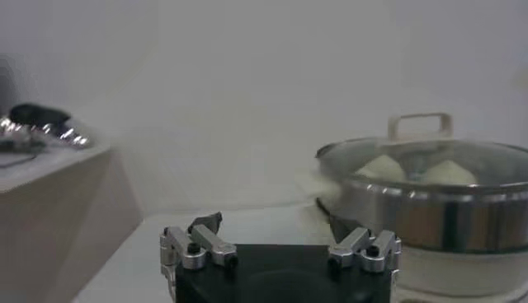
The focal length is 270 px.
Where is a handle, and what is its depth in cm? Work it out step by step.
Position in the image: (394, 119)
Edge pixels: (388, 130), (452, 124)
Apparent size = sqrt((452 - 388)**2 + (130 - 124)**2) = 64 px
Physical size ~ 18.1 cm
Depth = focal length * physical size / apparent size = 270 * 18.1 / 64 = 76.4 cm
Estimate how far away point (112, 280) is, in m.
0.507
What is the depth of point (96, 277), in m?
0.516
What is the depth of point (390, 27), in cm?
69.0
